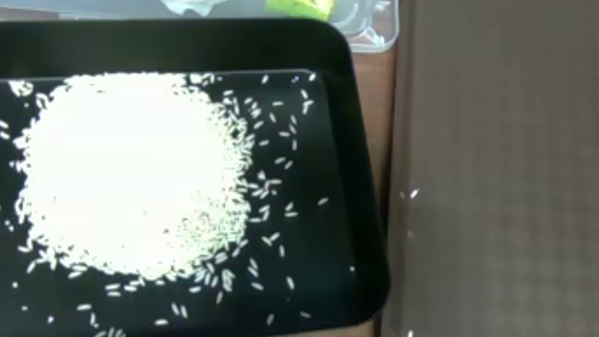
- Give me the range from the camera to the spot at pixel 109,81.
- 36.4 cm
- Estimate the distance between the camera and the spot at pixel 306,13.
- 37.2 cm
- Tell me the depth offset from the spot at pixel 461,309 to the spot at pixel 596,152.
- 5.2 cm
